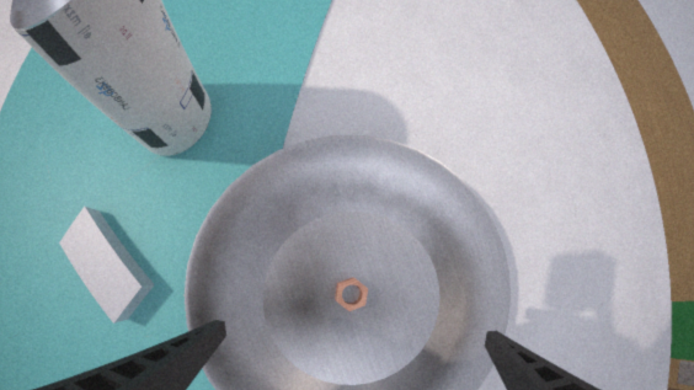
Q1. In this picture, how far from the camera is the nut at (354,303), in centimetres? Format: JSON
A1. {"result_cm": 16.2}

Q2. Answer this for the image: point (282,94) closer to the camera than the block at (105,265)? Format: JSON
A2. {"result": false}

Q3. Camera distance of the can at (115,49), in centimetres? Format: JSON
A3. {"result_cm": 7.9}

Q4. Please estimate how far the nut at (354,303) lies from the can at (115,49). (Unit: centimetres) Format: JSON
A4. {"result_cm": 16.1}

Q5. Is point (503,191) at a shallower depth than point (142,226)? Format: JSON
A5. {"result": false}

